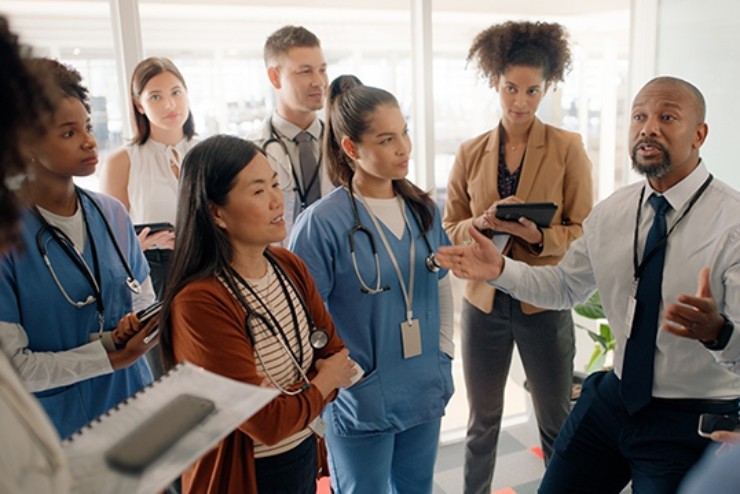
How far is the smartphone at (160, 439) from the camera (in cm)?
88.6
